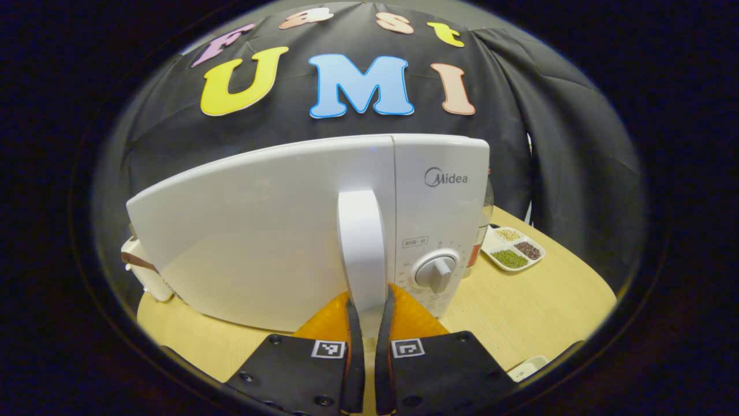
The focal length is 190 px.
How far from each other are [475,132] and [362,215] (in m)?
0.770

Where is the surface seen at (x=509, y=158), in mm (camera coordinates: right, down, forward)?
(648, -284, 639)

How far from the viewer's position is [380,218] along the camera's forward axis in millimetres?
95

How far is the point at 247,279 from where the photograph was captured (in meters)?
0.130

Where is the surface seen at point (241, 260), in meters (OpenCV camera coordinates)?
(-0.106, 0.045, 0.120)

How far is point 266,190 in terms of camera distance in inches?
3.95

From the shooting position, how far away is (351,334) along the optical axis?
2.94 inches

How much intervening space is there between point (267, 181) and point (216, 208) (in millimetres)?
53

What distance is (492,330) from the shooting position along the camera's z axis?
0.170m

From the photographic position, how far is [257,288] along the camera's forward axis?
135 mm

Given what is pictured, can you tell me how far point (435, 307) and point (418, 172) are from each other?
0.181 metres

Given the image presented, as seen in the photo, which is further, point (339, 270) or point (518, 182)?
point (518, 182)

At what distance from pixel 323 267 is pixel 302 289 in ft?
0.124

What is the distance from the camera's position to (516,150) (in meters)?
0.626

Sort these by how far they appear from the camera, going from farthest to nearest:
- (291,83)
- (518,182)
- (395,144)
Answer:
(518,182), (291,83), (395,144)

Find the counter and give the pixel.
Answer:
(519, 312)

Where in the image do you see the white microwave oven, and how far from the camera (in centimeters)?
[312, 226], 11.4 centimeters

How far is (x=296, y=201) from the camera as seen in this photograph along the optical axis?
106mm

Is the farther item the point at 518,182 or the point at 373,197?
the point at 518,182
